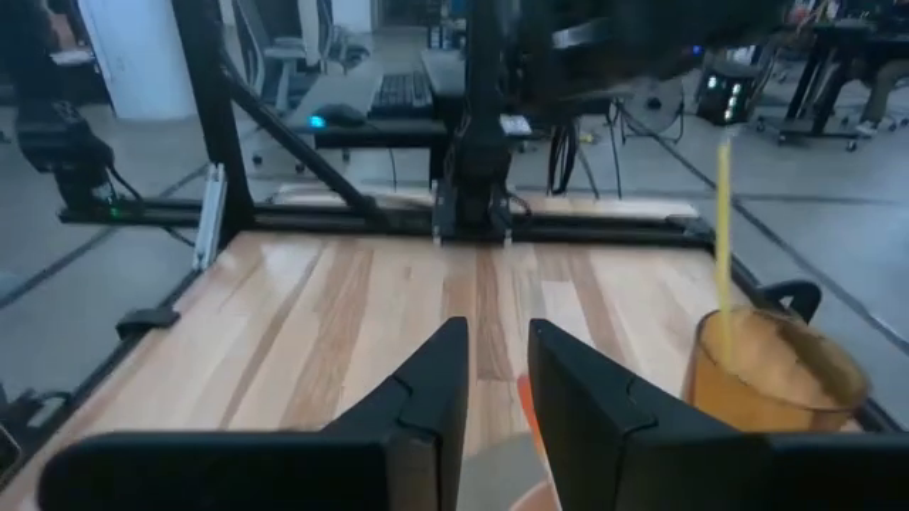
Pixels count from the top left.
gripper line-up move for the amber cup @ (777, 382): 0.196 metres right, 0.121 metres down
gripper advance to level with the amber cup @ (777, 382): 0.151 metres
